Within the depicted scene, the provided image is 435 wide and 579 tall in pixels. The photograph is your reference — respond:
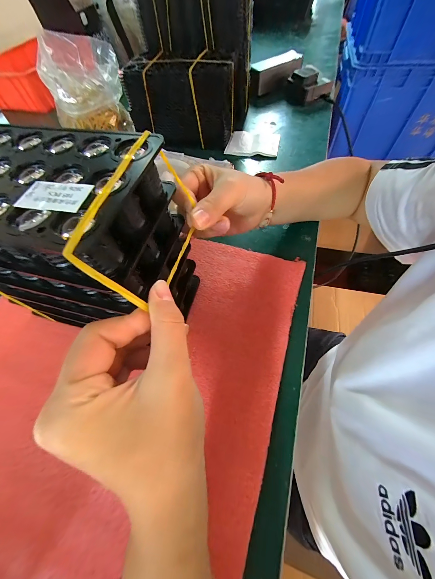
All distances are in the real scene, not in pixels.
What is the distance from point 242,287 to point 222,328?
0.193ft

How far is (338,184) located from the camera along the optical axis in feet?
0.974

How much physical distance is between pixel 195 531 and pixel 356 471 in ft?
0.565

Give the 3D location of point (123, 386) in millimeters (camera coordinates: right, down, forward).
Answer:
(-46, 48, 111)

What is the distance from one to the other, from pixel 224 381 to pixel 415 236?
0.264 metres

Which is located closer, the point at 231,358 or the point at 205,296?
the point at 231,358

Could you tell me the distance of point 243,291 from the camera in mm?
277

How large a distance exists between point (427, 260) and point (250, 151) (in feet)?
1.106

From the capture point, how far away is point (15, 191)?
0.413 ft

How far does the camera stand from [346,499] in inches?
8.51

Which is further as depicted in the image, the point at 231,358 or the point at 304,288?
the point at 304,288

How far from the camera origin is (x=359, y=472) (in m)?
0.203

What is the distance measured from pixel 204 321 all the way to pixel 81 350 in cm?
16.2

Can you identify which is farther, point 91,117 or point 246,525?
point 91,117

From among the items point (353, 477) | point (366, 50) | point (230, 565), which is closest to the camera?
point (230, 565)

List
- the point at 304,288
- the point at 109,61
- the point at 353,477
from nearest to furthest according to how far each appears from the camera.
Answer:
1. the point at 353,477
2. the point at 304,288
3. the point at 109,61

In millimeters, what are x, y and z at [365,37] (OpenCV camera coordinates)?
(408, -700, 618)

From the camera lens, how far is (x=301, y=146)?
0.433 metres

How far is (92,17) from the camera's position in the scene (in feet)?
1.998

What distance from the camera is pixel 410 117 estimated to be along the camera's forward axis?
661 millimetres

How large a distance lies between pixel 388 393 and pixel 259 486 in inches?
5.65

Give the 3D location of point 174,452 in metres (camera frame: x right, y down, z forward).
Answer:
(-0.021, 0.079, 0.110)

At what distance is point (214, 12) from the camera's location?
0.364 meters
